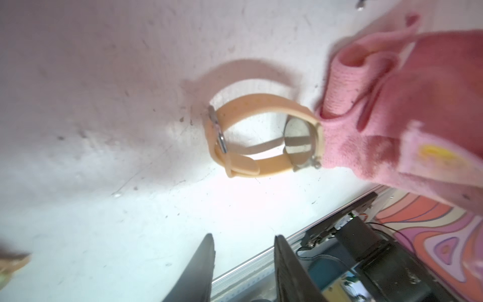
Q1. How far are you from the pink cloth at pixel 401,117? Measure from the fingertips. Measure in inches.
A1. 4.6 in in a straight line.

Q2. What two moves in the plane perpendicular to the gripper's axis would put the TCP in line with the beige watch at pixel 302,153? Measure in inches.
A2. Shift 1.5 in right and 1.5 in up.

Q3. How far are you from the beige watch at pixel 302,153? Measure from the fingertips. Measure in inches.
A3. 2.4 in in a straight line.

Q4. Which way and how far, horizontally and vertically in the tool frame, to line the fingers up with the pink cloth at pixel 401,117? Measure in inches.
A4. It's 3.8 in right and 2.3 in up.

